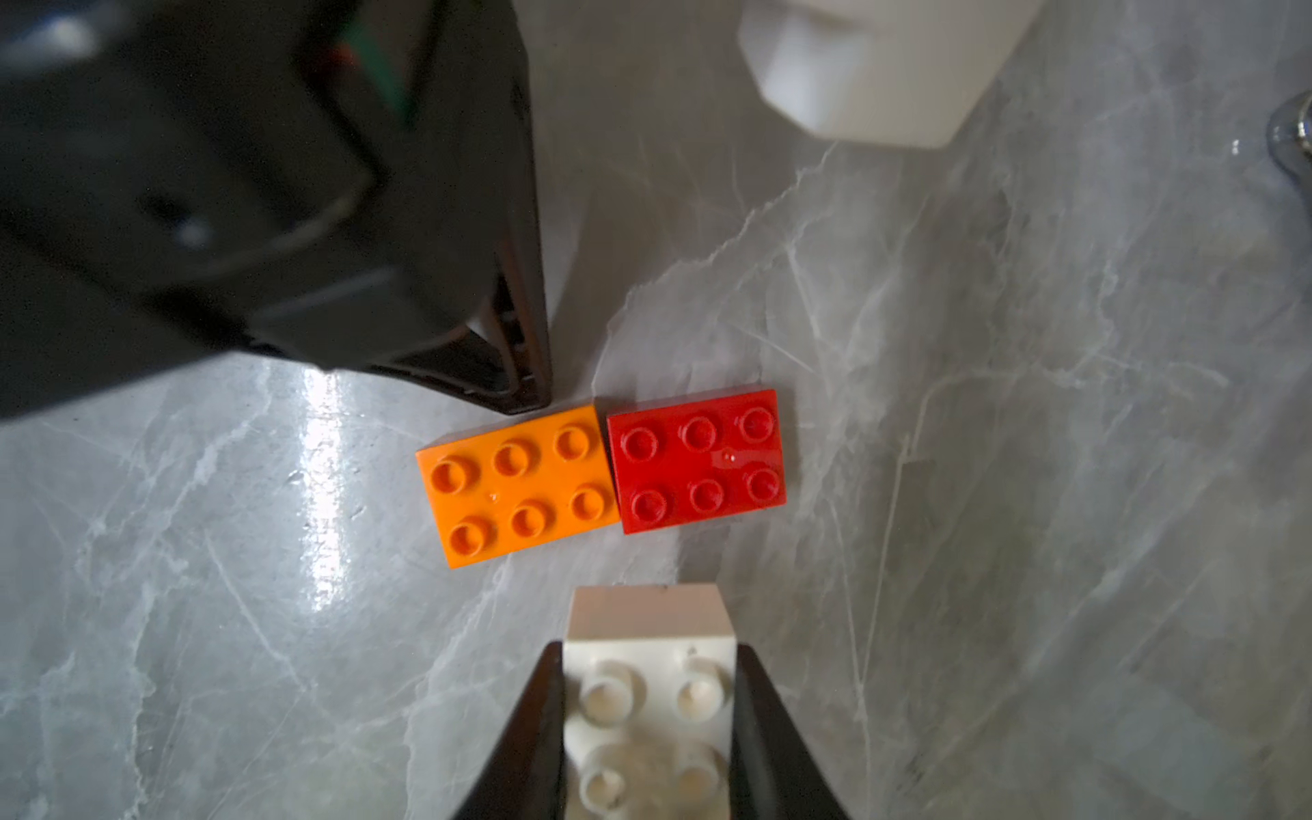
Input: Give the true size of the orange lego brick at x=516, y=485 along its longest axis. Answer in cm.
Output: 4.7
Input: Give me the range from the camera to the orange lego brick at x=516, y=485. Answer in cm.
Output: 12.3
